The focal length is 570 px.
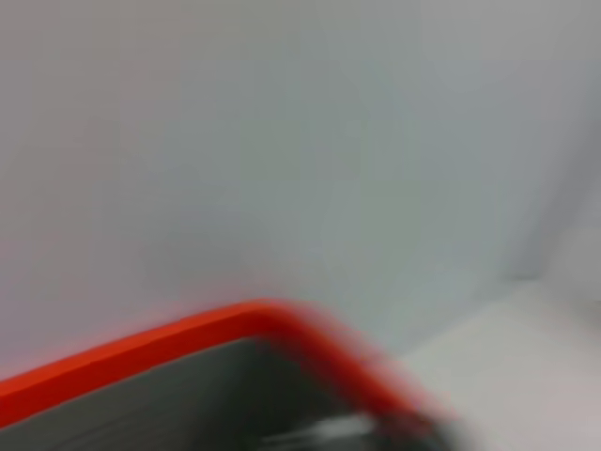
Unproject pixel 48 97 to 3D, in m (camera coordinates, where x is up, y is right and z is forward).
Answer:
(0.054, -0.100, 0.234)

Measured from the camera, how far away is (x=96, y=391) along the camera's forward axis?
12.68 inches

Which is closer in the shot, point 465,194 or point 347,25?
point 347,25

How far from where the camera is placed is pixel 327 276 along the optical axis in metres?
0.47

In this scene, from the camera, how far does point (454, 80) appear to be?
0.45m

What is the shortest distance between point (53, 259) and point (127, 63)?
10.0 cm

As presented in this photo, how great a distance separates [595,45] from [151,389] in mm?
548

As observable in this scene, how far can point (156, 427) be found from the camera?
0.38 metres

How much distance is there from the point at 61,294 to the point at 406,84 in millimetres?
262

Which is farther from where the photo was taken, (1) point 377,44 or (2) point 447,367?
(2) point 447,367

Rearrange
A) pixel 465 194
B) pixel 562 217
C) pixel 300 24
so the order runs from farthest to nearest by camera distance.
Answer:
pixel 562 217, pixel 465 194, pixel 300 24

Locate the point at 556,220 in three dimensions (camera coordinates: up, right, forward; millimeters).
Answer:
(12, 363, 798)

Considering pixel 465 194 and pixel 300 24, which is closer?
pixel 300 24

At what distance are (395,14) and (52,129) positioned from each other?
0.707ft

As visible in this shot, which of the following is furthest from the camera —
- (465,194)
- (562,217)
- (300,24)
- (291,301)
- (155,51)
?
(562,217)

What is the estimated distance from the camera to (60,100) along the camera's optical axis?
0.24 m

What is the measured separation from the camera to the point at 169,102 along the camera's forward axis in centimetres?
27.3

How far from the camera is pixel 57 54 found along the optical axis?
228 millimetres

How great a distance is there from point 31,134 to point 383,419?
23.8 cm

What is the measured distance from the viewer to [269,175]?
35.1 cm

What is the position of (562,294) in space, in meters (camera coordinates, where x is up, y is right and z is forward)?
(-0.093, 0.380, 0.819)

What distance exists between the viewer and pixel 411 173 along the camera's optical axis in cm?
47.9

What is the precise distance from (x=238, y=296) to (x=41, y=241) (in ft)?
0.51
